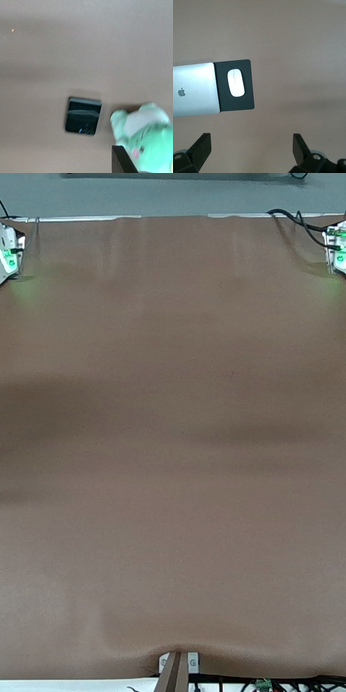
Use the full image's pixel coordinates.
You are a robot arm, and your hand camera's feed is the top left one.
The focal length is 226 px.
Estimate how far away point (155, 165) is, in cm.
33.7
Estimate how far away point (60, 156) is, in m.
0.536
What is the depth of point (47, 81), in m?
0.485
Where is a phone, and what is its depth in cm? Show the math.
Position in the image: (82, 115)
Edge pixels: (66, 113), (98, 118)
Apparent size = √((98 - 66)² + (118 - 113)²) = 32 px
Actual size ≈ 7.2 cm
Distance = focal length × actual size / apparent size = 226 × 7.2 / 32 = 50.9 cm
